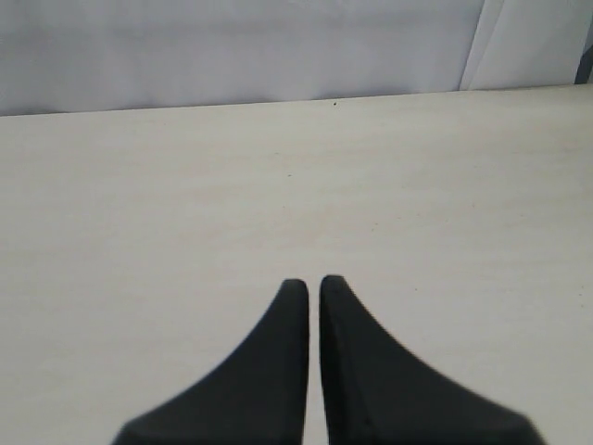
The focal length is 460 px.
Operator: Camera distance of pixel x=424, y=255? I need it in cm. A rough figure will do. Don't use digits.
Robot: Forty-two centimetres.
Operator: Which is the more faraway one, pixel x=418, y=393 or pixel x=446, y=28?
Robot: Pixel x=446, y=28.
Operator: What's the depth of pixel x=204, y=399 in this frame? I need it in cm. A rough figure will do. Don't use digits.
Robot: Seven centimetres.
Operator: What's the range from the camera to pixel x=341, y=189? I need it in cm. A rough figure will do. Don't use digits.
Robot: Fifty-two centimetres.
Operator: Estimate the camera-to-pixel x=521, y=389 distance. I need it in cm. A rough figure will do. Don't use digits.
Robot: Thirty-one centimetres.
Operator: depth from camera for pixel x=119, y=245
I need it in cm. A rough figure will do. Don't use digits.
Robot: Forty-four centimetres.
